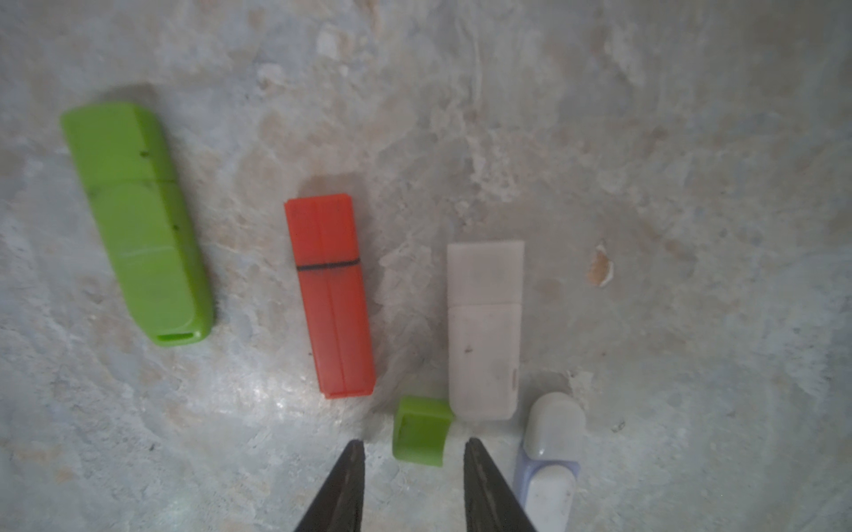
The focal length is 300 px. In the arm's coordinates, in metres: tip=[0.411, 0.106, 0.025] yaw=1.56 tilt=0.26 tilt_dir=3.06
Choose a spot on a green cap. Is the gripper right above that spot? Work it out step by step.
Green cap: at (421, 431)
Spot straight below the gripper: (415, 451)
Error right in the image ≈ 0.002 m
Error up in the image ≈ 0.007 m
Image right, in the arm's axes = (cos(yaw), sin(yaw)) = (cos(1.56), sin(1.56)) = (0.011, 1.000)
Image up, in the arm's axes = (-sin(yaw), cos(yaw)) = (-1.000, 0.011)
Move = error right * image right + error up * image up = 0.002 * (0.011, 1.000) + 0.007 * (-1.000, 0.011) = (-0.007, 0.002) m
Goal = tip + move = (0.411, 0.106) + (-0.007, 0.002) = (0.404, 0.108) m
Length of the move = sqrt((-0.007)^2 + 0.002^2) = 0.007 m
Lined up (within 0.02 m)? 0.007 < 0.02, so yes
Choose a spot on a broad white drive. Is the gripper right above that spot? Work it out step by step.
Broad white drive: at (484, 330)
Spot straight below the gripper: (415, 451)
Error right in the image ≈ 0.020 m
Error up in the image ≈ 0.038 m
Image right, in the arm's axes = (cos(yaw), sin(yaw)) = (cos(1.56), sin(1.56)) = (0.011, 1.000)
Image up, in the arm's axes = (-sin(yaw), cos(yaw)) = (-1.000, 0.011)
Move = error right * image right + error up * image up = 0.020 * (0.011, 1.000) + 0.038 * (-1.000, 0.011) = (-0.038, 0.020) m
Goal = tip + move = (0.411, 0.106) + (-0.038, 0.020) = (0.373, 0.126) m
Length of the move = sqrt((-0.038)^2 + 0.020^2) = 0.043 m
Lined up (within 0.02 m)? 0.043 >= 0.02, so no
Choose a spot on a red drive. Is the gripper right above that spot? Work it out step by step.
Red drive: at (329, 295)
Spot straight below the gripper: (415, 451)
Error right in the image ≈ -0.025 m
Error up in the image ≈ 0.049 m
Image right, in the arm's axes = (cos(yaw), sin(yaw)) = (cos(1.56), sin(1.56)) = (0.011, 1.000)
Image up, in the arm's axes = (-sin(yaw), cos(yaw)) = (-1.000, 0.011)
Move = error right * image right + error up * image up = -0.025 * (0.011, 1.000) + 0.049 * (-1.000, 0.011) = (-0.049, -0.024) m
Goal = tip + move = (0.411, 0.106) + (-0.049, -0.024) = (0.362, 0.082) m
Length of the move = sqrt((-0.049)^2 + (-0.024)^2) = 0.055 m
Lined up (within 0.02 m)? 0.055 >= 0.02, so no
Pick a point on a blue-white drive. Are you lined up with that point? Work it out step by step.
Blue-white drive: at (550, 461)
Spot straight below the gripper: (415, 451)
Error right in the image ≈ 0.045 m
Error up in the image ≈ -0.006 m
Image right, in the arm's axes = (cos(yaw), sin(yaw)) = (cos(1.56), sin(1.56)) = (0.011, 1.000)
Image up, in the arm's axes = (-sin(yaw), cos(yaw)) = (-1.000, 0.011)
Move = error right * image right + error up * image up = 0.045 * (0.011, 1.000) + (-0.006) * (-1.000, 0.011) = (0.006, 0.045) m
Goal = tip + move = (0.411, 0.106) + (0.006, 0.045) = (0.417, 0.151) m
Length of the move = sqrt(0.006^2 + 0.045^2) = 0.045 m
Lined up (within 0.02 m)? 0.045 >= 0.02, so no
